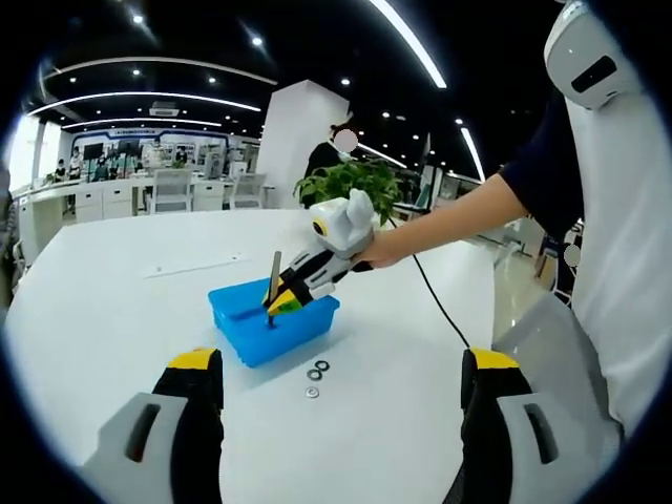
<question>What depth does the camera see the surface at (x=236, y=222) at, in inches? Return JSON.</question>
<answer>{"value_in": 33.1}</answer>
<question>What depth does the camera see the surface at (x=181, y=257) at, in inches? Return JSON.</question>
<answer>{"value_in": 17.4}</answer>
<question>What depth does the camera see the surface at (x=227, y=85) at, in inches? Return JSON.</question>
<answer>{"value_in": 118.7}</answer>
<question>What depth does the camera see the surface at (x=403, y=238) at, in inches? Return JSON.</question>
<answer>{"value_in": 12.0}</answer>
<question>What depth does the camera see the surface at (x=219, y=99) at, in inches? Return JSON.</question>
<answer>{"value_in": 137.0}</answer>
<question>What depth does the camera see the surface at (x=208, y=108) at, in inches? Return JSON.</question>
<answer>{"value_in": 151.8}</answer>
